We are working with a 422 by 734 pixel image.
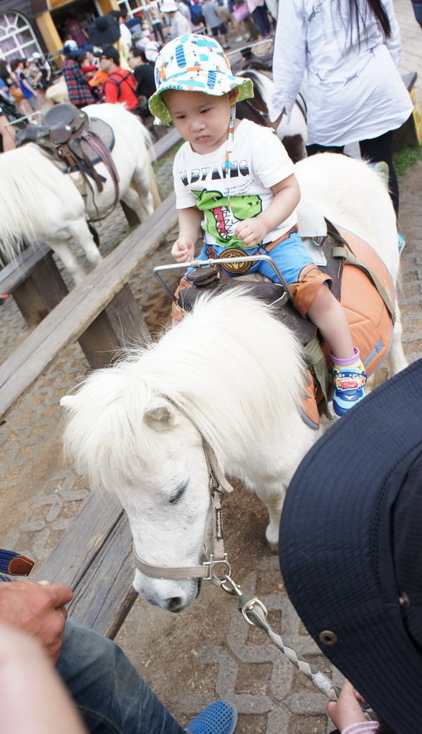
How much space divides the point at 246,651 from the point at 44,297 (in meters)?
4.24

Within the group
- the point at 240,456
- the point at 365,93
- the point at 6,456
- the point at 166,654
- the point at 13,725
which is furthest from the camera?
the point at 6,456

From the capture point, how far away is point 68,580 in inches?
75.3

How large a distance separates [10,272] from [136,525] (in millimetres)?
3979

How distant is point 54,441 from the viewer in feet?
13.3

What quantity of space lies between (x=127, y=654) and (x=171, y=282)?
376 cm

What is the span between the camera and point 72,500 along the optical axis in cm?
339

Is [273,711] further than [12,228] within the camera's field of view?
No

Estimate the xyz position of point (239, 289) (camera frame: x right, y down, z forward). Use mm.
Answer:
(109, -295, 1974)

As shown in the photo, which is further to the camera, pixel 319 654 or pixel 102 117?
pixel 102 117

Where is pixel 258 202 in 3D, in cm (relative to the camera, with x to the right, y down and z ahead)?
(20, -68, 216)

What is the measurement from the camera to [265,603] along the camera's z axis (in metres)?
2.36

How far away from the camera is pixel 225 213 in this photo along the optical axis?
7.23ft

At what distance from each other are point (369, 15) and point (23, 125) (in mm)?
10296

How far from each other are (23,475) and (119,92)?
289 inches

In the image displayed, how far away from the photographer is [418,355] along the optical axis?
10.9ft

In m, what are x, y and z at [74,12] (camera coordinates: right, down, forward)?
(-6.61, -17.21, 25.23)

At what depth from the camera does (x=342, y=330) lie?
2.11 m

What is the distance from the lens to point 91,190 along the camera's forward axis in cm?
507

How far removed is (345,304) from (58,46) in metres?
26.4

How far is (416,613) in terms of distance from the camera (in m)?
0.71

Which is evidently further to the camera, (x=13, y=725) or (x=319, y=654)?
(x=319, y=654)

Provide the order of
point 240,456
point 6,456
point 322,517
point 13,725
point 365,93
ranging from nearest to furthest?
point 13,725 → point 322,517 → point 240,456 → point 365,93 → point 6,456
